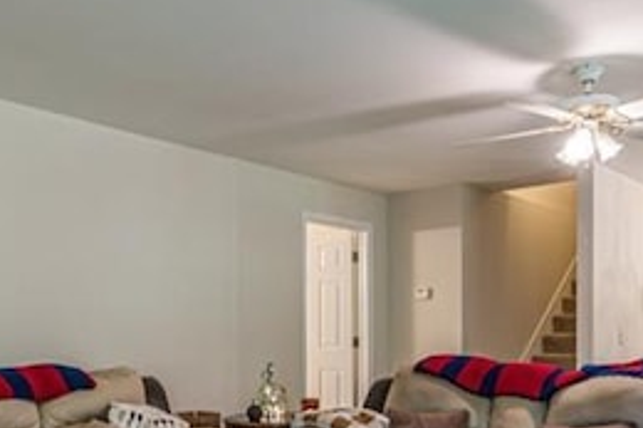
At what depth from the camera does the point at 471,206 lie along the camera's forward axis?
23.1 feet

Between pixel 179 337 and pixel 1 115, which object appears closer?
pixel 1 115

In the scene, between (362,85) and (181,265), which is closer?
(362,85)

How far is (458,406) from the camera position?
4.20 metres

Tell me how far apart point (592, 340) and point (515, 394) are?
177 cm

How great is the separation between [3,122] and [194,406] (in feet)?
7.40

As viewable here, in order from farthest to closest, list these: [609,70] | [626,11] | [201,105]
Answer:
[201,105]
[609,70]
[626,11]

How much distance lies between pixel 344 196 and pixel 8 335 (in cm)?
330

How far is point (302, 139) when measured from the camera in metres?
5.38

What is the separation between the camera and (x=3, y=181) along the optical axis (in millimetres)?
4573

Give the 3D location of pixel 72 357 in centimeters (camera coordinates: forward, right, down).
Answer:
(479, -151, 88)

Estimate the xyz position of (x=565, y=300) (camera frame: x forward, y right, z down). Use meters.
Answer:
(8.23, 2.54, 0.92)

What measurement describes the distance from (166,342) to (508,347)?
3462 mm

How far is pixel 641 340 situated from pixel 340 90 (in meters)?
3.89

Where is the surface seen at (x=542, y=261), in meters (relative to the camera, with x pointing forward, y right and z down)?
(8.03, 2.24, 0.50)

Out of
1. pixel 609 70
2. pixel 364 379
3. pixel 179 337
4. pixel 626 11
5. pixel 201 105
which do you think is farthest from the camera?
pixel 364 379

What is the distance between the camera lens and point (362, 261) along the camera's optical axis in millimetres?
7192

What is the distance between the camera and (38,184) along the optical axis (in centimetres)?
474

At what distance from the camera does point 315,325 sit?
7.12 metres

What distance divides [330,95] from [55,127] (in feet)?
5.61

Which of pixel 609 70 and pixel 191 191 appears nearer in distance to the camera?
pixel 609 70

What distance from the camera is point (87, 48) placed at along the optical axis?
147 inches

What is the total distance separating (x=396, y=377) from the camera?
455 centimetres
